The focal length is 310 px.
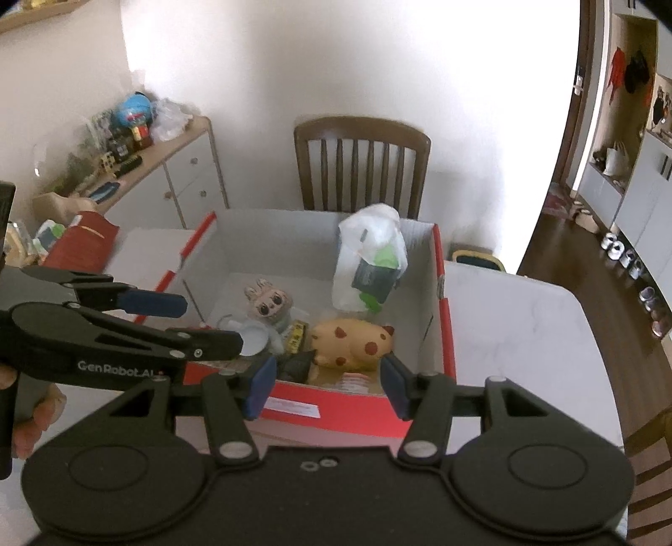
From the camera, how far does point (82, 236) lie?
17.74 inches

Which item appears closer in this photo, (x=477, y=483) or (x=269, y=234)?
(x=477, y=483)

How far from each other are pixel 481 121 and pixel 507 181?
254 millimetres

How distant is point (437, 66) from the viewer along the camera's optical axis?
2.438ft

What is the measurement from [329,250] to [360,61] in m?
0.765

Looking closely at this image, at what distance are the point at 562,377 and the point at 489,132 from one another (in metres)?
0.871

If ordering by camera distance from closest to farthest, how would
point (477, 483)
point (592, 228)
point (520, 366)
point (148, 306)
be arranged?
point (477, 483) < point (148, 306) < point (520, 366) < point (592, 228)

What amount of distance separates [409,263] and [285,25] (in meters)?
0.891

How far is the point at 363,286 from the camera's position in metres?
0.327

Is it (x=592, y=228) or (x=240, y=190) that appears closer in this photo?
(x=240, y=190)

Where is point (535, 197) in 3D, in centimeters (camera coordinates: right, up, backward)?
(77.9, 33.8, -96.9)

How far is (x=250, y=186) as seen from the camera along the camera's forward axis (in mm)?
1189

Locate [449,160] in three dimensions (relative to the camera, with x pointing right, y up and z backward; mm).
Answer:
(412, 435, -964)

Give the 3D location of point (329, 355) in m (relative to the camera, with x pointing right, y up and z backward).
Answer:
(-0.001, -0.062, -0.275)

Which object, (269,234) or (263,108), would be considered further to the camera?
(263,108)

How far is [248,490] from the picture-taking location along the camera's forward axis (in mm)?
45

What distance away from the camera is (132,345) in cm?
11.4

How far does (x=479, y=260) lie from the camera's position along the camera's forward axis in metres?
1.162

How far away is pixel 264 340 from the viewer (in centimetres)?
30.8

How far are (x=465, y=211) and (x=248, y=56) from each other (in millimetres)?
966

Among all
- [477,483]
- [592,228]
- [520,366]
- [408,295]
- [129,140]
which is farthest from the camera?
[592,228]

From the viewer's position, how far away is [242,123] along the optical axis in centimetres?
99.7

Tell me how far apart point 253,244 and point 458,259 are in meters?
0.986
